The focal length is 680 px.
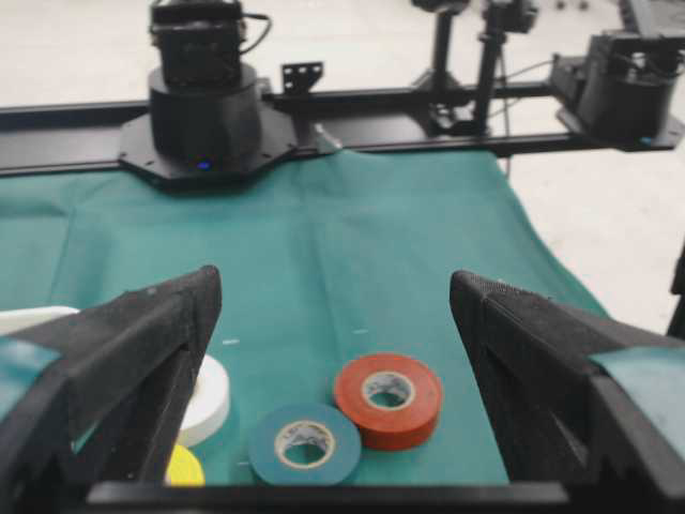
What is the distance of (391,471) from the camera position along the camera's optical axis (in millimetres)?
450

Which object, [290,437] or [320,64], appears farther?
[320,64]

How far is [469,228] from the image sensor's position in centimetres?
70.3

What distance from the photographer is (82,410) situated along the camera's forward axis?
86mm

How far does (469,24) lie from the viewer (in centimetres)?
318.8

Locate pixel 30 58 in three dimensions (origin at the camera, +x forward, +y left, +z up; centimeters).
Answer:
(312.9, 138.9, 89.3)

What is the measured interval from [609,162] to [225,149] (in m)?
2.085

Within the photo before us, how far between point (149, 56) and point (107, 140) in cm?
250.0

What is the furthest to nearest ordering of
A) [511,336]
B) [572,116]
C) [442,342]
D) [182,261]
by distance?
[572,116]
[182,261]
[442,342]
[511,336]

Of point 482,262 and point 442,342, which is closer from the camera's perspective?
point 442,342

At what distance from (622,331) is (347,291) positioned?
0.506 m

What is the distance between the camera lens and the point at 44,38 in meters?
3.360

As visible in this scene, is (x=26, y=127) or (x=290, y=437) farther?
(x=26, y=127)

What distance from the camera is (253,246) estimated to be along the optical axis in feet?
2.174

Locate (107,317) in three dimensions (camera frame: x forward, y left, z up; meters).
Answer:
(0.107, 0.035, -0.010)

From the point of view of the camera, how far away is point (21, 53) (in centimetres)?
318.0

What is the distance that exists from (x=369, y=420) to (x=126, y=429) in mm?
348

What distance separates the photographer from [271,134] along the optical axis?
2.710 ft

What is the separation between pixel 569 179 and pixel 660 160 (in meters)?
0.413

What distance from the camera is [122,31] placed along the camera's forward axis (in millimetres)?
3446

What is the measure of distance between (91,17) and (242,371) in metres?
3.588

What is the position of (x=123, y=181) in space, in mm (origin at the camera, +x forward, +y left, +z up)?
(762, 233, 79)

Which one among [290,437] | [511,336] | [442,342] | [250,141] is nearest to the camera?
[511,336]
